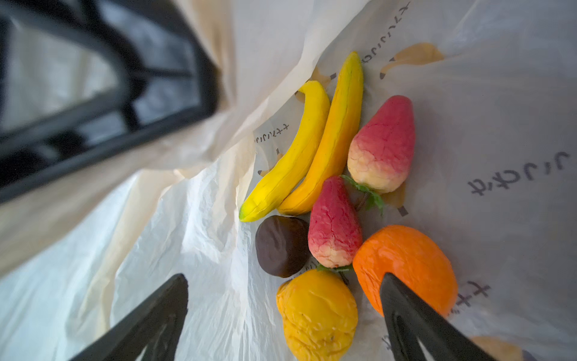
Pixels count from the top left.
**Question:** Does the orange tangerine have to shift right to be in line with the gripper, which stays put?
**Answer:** no

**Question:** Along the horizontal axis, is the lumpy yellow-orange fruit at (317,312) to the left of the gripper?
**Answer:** no

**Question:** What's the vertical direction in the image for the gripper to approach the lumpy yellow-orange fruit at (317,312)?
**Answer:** down

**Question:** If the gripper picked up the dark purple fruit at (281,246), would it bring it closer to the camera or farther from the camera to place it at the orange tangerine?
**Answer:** closer

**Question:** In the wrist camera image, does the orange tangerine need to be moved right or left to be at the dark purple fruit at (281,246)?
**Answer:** left

